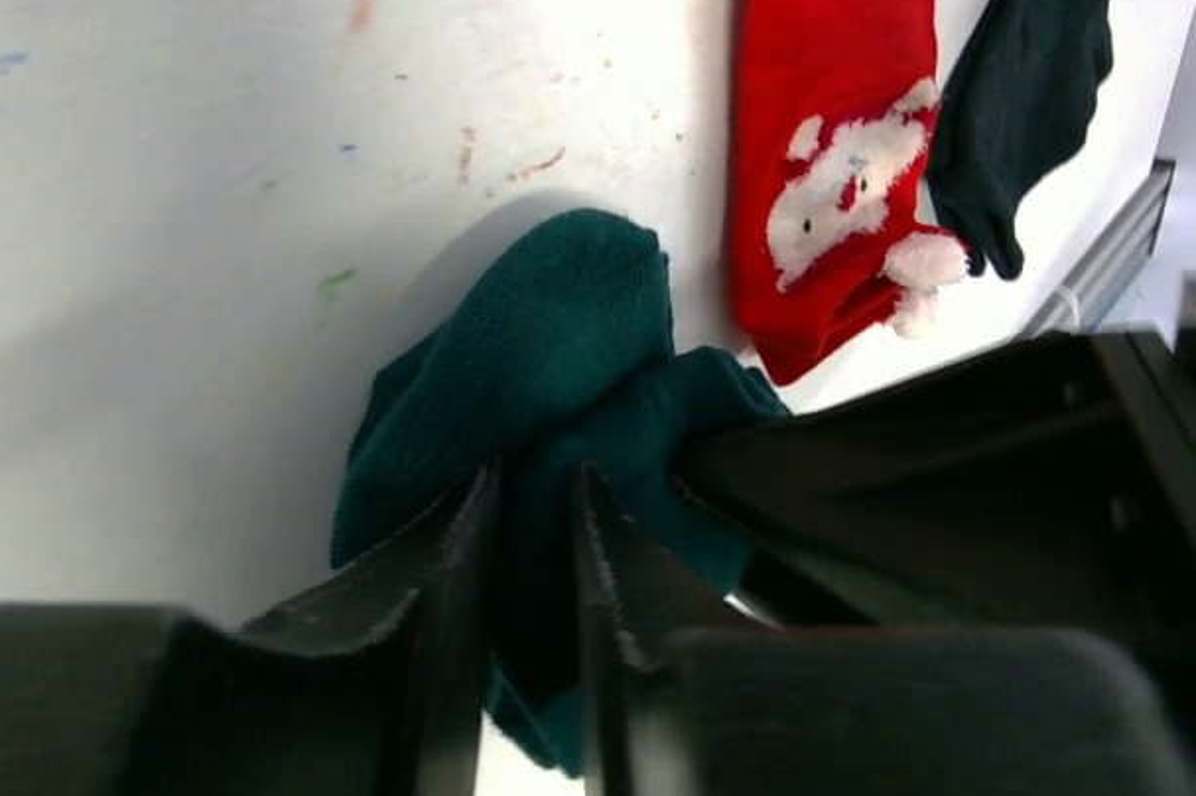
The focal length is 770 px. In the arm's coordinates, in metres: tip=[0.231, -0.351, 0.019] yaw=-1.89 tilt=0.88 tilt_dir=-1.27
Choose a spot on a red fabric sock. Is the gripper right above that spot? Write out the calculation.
Red fabric sock: at (838, 44)
Where the gripper would land: (495, 456)
Gap right in the picture ≈ 0.089 m
Gap up in the picture ≈ 0.078 m
Picture right, in the arm's axes = (cos(yaw), sin(yaw)) = (cos(-1.89), sin(-1.89)) = (-0.314, -0.949)
Picture up, in the arm's axes = (-sin(yaw), cos(yaw)) = (0.949, -0.314)
Move = gap right × picture right + gap up × picture up = 0.089 × (-0.314, -0.949) + 0.078 × (0.949, -0.314) = (0.046, -0.109) m
Goal = tip + move = (0.231, -0.351) + (0.046, -0.109) = (0.277, -0.460) m
Distance to move = √(0.046² + (-0.109)²) = 0.118 m
Lined up (within 0.02 m)? 0.118 ≥ 0.02, so no
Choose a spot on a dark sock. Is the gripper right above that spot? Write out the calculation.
Dark sock: at (1019, 99)
Where the gripper would land: (495, 456)
Gap right in the picture ≈ 0.228 m
Gap up in the picture ≈ 0.061 m
Picture right, in the arm's axes = (cos(yaw), sin(yaw)) = (cos(-1.89), sin(-1.89)) = (-0.314, -0.949)
Picture up, in the arm's axes = (-sin(yaw), cos(yaw)) = (0.949, -0.314)
Move = gap right × picture right + gap up × picture up = 0.228 × (-0.314, -0.949) + 0.061 × (0.949, -0.314) = (-0.014, -0.236) m
Goal = tip + move = (0.231, -0.351) + (-0.014, -0.236) = (0.217, -0.587) m
Distance to move = √((-0.014)² + (-0.236)²) = 0.236 m
Lined up (within 0.02 m)? 0.236 ≥ 0.02, so no
